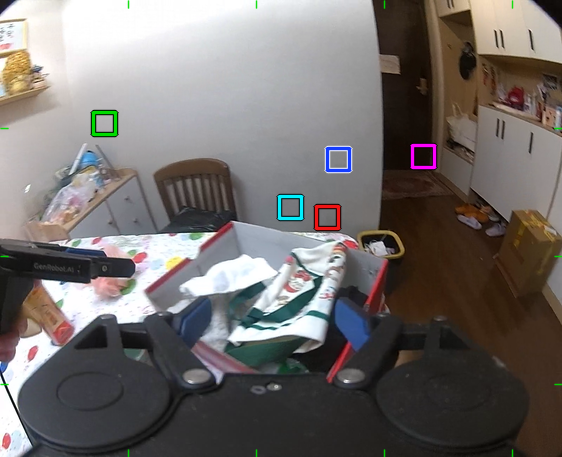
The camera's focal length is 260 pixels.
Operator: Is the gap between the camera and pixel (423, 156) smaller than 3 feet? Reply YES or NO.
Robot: NO
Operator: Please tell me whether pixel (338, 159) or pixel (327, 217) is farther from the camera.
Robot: pixel (327, 217)
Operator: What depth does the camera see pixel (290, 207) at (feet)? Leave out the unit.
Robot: 4.4
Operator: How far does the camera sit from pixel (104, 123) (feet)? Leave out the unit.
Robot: 3.6
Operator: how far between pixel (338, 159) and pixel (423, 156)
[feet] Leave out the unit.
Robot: 6.7
